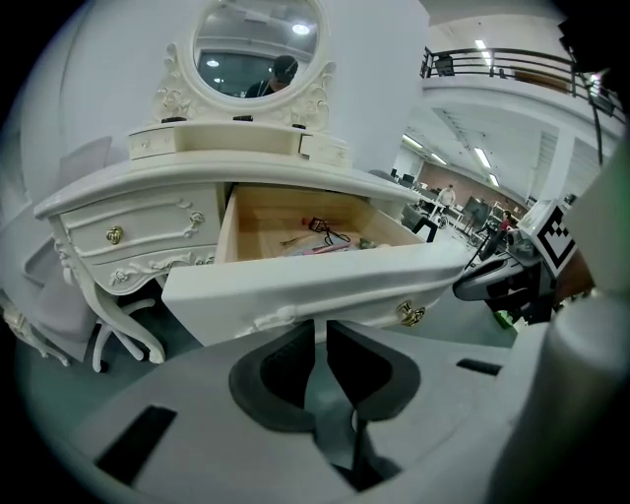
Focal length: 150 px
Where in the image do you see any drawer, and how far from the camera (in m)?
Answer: (316, 280), 0.100 metres
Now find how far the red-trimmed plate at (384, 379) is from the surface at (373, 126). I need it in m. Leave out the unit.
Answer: Not found.
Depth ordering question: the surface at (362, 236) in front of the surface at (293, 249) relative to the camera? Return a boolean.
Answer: False
